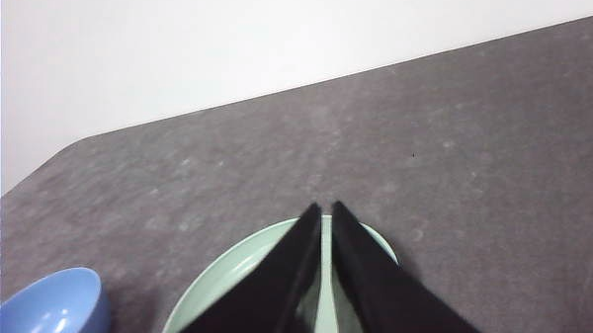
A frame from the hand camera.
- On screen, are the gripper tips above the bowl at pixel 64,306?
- yes
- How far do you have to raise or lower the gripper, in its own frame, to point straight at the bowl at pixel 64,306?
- down: 26.6cm
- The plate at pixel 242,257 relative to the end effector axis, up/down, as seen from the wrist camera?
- down: 21.1cm
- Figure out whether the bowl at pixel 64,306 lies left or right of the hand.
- left
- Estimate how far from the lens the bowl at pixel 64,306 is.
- roughly 43.8cm
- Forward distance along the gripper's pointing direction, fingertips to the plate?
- roughly 23.9cm
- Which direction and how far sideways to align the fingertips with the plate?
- left: 7.7cm
